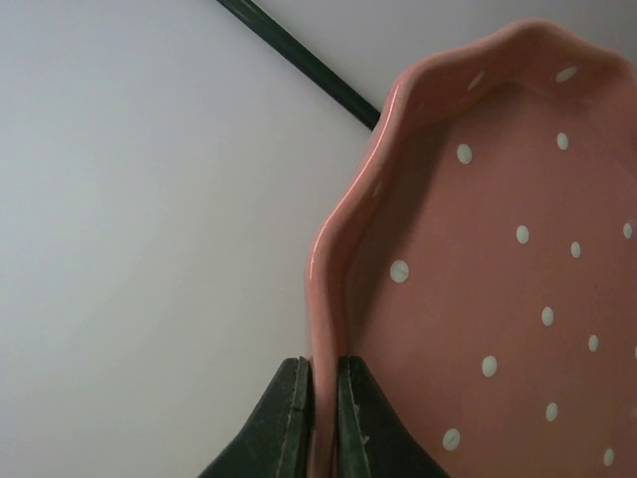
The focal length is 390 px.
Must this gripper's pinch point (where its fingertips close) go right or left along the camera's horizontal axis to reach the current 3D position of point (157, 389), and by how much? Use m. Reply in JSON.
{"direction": "left", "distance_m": 0.226}

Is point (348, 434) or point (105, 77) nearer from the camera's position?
point (348, 434)

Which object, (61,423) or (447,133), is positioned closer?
(447,133)

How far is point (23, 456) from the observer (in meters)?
0.477

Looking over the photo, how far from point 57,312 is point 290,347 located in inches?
13.37

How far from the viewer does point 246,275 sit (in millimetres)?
637

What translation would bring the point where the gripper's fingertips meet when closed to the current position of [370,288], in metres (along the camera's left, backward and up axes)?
(-0.015, -0.017, 0.021)

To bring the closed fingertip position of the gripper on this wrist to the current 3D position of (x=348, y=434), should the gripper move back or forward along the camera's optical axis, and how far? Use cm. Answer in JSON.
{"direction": "back", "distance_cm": 2.8}

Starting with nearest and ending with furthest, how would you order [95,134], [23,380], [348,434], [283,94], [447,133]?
[348,434] → [447,133] → [23,380] → [95,134] → [283,94]

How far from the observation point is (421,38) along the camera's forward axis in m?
0.620

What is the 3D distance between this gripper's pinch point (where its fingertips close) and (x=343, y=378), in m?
0.016

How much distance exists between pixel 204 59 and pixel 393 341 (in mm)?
711

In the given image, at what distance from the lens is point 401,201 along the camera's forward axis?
0.121 meters

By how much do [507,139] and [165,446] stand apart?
58.8cm

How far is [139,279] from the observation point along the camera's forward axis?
57.2 cm

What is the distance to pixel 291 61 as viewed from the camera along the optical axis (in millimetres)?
756

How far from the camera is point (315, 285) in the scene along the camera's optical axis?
0.298 ft

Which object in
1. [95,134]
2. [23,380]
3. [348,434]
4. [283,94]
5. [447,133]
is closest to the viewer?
[348,434]

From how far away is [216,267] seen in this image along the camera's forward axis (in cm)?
62.0

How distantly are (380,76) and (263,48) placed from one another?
0.758 feet

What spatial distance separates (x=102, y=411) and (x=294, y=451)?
0.573 meters

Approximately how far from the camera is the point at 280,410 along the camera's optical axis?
0.068 meters

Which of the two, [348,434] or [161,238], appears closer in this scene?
[348,434]

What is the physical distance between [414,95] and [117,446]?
595 millimetres

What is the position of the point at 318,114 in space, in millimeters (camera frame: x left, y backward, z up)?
(-5, -762, 246)

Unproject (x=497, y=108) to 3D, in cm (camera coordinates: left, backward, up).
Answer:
(-6.2, -13.1, 4.5)

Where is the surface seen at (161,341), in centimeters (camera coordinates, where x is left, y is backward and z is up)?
(22.4, -56.6, -14.7)
